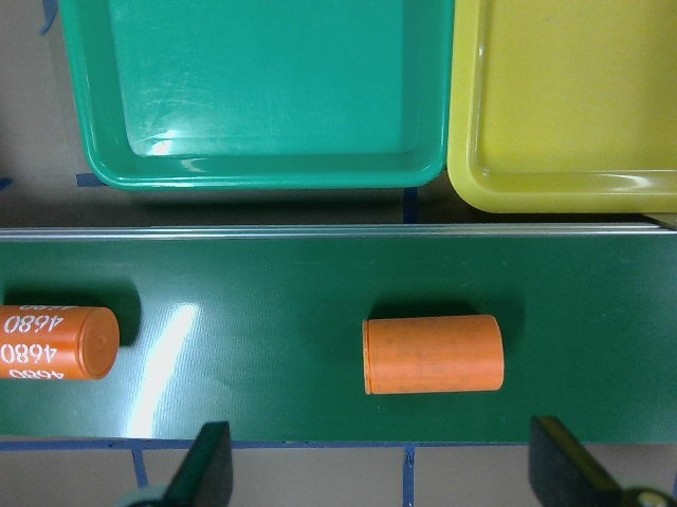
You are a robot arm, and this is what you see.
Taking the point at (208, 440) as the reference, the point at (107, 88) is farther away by 8 inches.
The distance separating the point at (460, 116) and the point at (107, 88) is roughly 9 inches.
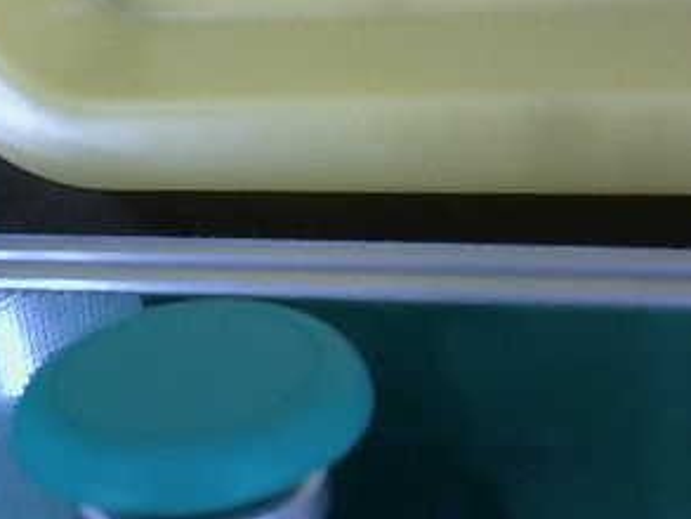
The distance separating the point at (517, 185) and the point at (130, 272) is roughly 2 inches.
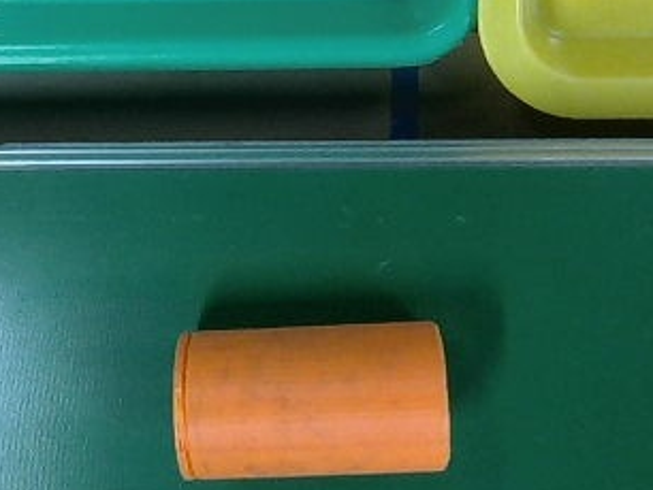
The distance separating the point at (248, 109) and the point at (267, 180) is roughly 3 inches.
